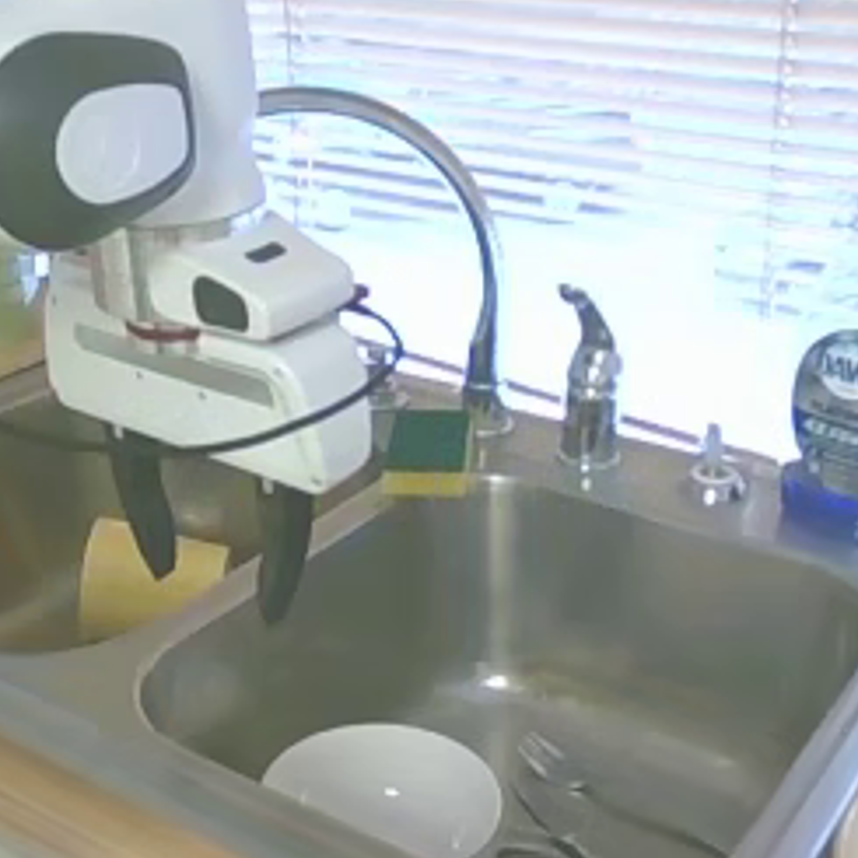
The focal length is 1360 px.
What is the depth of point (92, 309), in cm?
69.5
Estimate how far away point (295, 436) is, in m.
0.633
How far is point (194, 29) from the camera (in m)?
0.580
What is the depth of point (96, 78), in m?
0.523
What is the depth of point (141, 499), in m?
0.745
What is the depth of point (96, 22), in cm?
54.3
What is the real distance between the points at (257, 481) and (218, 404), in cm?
4.4
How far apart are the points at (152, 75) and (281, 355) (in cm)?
13.4
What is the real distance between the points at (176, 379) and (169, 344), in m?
0.028
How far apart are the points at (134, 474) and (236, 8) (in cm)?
26.2
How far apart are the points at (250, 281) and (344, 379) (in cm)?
6.3
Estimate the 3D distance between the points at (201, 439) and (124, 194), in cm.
16.5
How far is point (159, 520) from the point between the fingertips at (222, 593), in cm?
5.4
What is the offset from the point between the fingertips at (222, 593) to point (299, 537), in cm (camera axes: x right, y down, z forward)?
4.7, -3.4, -4.9
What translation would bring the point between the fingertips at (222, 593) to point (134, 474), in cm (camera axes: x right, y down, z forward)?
-4.6, -6.6, -1.0
